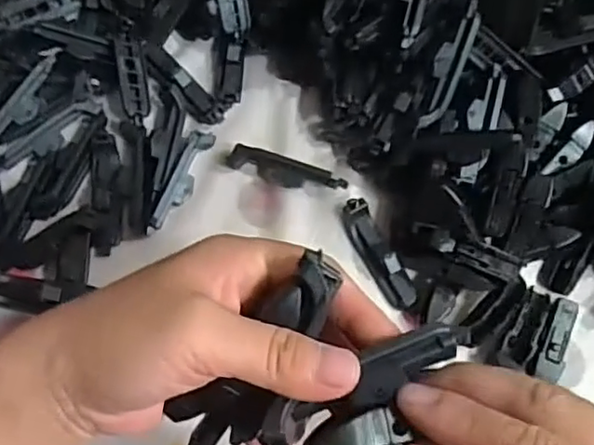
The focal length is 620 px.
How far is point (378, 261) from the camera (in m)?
0.366
